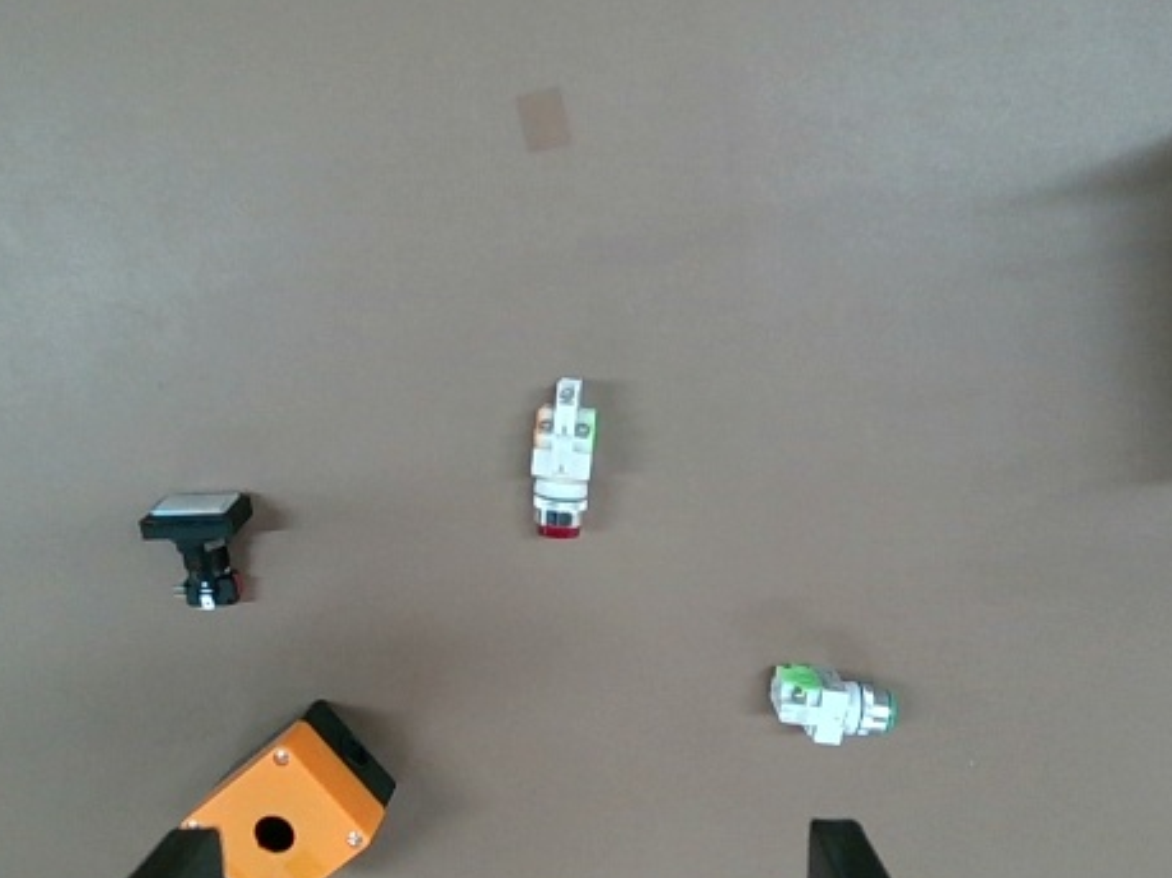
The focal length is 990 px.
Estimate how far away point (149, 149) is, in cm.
51.9
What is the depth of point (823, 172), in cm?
50.7
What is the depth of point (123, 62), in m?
0.512
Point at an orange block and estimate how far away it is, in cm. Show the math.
Pixel: (297, 812)
Edge pixels: (251, 760), (340, 866)
Apparent size = √((340 − 251)² + (866 − 760)²) = 138 px
Real size ≈ 7.3 cm
Distance from the camera = focal length × real size / apparent size = 990 × 7.3 / 138 = 52.4 cm
